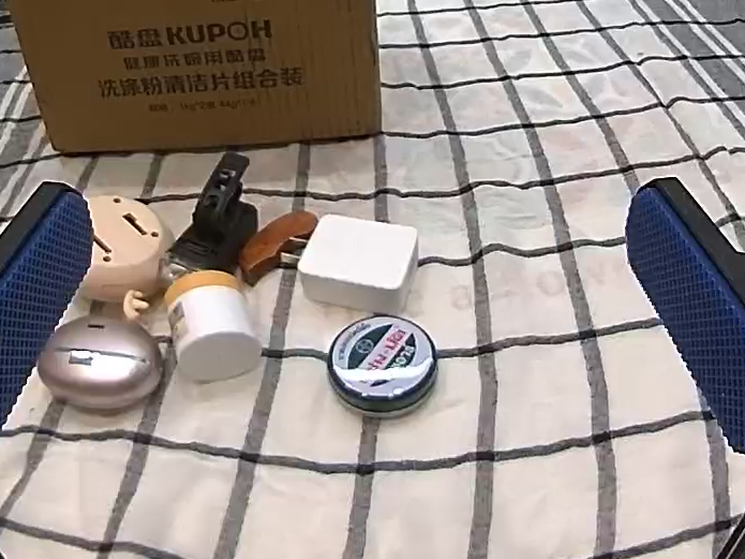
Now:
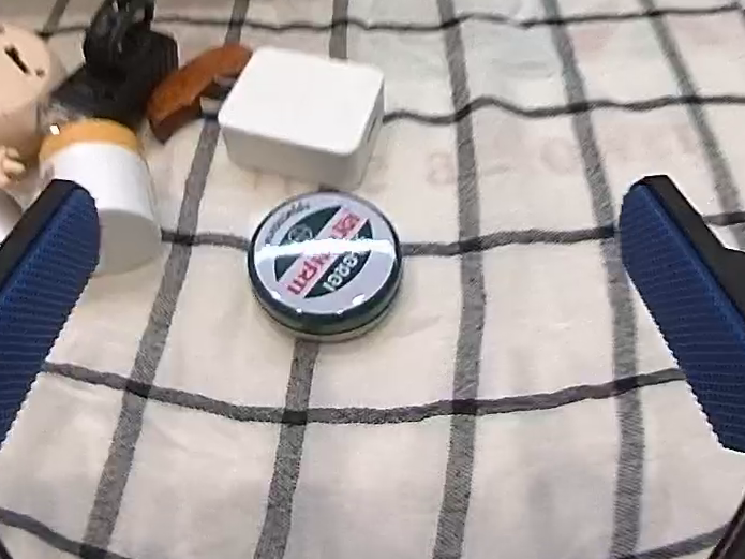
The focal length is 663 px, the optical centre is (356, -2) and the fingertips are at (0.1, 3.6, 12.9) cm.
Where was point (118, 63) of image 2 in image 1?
[221, 229]
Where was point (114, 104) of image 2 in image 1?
[218, 258]
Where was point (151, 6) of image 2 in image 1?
[240, 185]
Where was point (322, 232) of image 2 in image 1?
[380, 343]
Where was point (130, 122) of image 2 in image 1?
[230, 271]
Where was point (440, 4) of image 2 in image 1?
[457, 174]
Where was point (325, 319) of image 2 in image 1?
[384, 400]
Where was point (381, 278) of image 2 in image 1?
[422, 373]
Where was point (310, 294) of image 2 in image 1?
[373, 384]
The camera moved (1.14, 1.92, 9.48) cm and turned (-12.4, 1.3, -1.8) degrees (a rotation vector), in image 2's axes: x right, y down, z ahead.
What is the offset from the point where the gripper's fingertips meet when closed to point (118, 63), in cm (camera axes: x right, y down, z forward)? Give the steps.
In image 1: (221, 229)
Lens distortion: large, but it has little effect on this depth
Corrected for the turn = (221, 229) rotated by (12.4, -1.3, 1.8) degrees = (207, 74)
Disparity in x = 207 - 118 = 89 px
Pixels from centre = 207 - 356 = -149 px
Depth = (focal length · move right - pixels from centre · move ahead) / disparity = (663 · 1.14 - (-149) · 9.48) / 89 = (755.82 - (-1412.52)) / 89 = 2168.34 / 89 = 24.4 cm
Right of the camera ≈ -9.2 cm
Down from the camera ≈ 2.5 cm
From the fingertips = (right, down, depth) - fingertips = (-9.2, 2.5, 24.4) - (0.1, 3.6, 12.9) = (-9.3, -1.1, 11.5) cm
If I closed now, would that point be between the fingertips? no
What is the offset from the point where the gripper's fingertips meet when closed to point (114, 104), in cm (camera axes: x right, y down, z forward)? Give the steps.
In image 1: (218, 258)
Lens distortion: large, but it has little effect on this depth
Corrected for the turn = (218, 258) rotated by (12.4, -1.3, 1.8) degrees = (205, 100)
Disparity in x = 205 - 114 = 91 px
Pixels from centre = 205 - 356 = -151 px
Depth = (focal length · move right - pixels from centre · move ahead) / disparity = (663 · 1.14 - (-151) · 9.48) / 91 = (755.82 - (-1431.48)) / 91 = 2187.3 / 91 = 24.0 cm
Right of the camera ≈ -9.3 cm
Down from the camera ≈ 4.1 cm
From the fingertips = (right, down, depth) - fingertips = (-9.3, 4.1, 24.0) - (0.1, 3.6, 12.9) = (-9.4, 0.5, 11.1) cm
If I closed now, would that point be between the fingertips? no
